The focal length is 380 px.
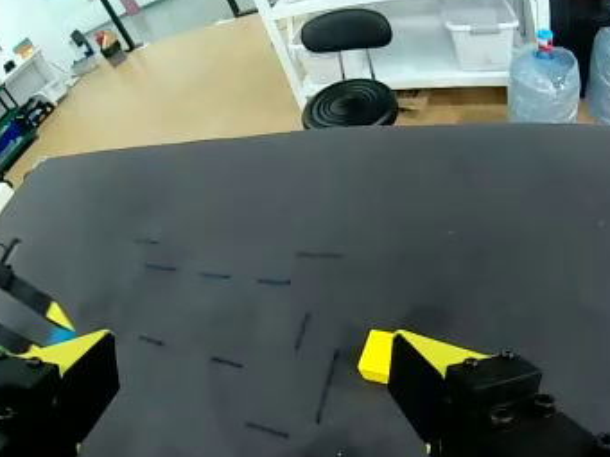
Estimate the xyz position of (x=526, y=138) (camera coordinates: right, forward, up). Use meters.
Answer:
(0.240, 0.348, 0.091)

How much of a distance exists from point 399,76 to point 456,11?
0.40 meters

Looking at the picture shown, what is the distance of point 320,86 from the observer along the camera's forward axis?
1657mm

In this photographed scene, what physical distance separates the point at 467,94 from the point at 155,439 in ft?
5.57

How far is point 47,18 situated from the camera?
358.2cm

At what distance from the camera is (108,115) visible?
289.1 cm

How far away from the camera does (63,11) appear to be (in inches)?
137.31

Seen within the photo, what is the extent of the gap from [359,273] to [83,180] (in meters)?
0.54

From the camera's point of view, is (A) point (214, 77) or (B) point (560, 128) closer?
(B) point (560, 128)

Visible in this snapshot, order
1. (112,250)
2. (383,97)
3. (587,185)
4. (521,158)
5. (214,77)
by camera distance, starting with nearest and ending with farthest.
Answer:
1. (587,185)
2. (521,158)
3. (112,250)
4. (383,97)
5. (214,77)

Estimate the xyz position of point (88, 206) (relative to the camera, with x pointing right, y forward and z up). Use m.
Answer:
(-0.342, 0.533, 0.031)

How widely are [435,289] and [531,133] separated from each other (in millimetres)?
214

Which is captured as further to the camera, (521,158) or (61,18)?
(61,18)

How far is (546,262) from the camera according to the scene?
265 millimetres

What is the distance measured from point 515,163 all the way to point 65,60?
5414 mm

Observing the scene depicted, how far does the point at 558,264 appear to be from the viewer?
0.851 ft

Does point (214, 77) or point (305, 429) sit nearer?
point (305, 429)

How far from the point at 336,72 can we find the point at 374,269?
1445 mm

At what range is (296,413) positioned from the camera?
259 millimetres

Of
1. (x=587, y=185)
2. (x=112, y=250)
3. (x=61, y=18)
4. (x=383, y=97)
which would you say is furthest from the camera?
(x=61, y=18)

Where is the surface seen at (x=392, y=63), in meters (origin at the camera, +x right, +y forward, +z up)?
(0.403, 1.554, 0.729)

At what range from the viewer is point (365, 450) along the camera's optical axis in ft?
0.75

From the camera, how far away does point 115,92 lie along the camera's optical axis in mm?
3214
